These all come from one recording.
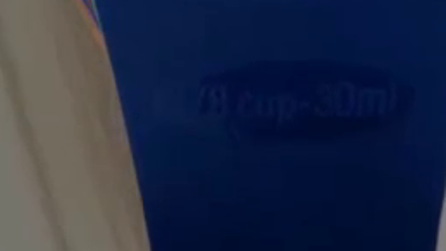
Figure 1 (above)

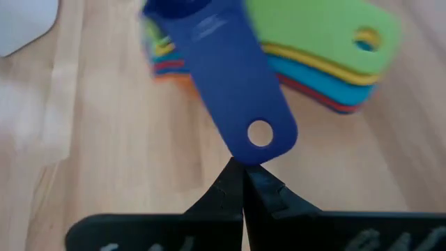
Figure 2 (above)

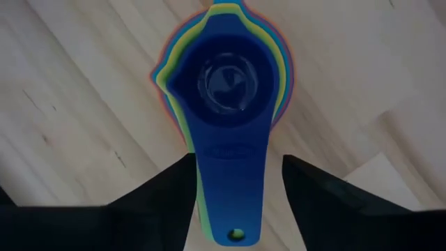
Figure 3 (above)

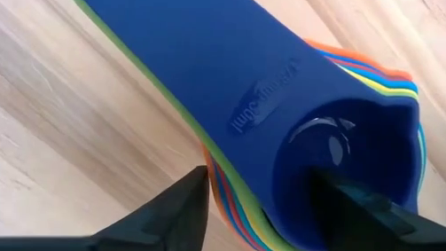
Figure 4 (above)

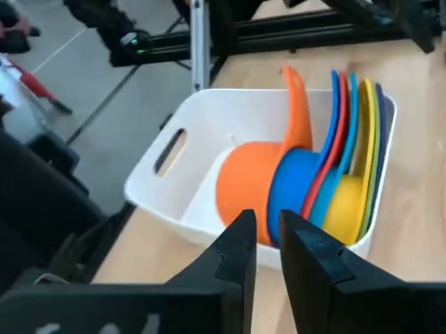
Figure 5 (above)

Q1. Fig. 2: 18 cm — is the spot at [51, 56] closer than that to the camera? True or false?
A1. False.

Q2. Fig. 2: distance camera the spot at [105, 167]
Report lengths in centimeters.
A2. 19.9 cm.

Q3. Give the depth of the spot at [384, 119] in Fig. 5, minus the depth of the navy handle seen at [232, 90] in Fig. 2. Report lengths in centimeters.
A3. 11.0 cm.

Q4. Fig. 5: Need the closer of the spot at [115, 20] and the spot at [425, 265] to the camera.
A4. The spot at [425, 265].

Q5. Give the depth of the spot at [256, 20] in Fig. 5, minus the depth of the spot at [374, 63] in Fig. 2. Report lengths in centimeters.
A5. 42.5 cm.

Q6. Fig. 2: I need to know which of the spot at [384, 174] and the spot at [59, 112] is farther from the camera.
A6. The spot at [59, 112].

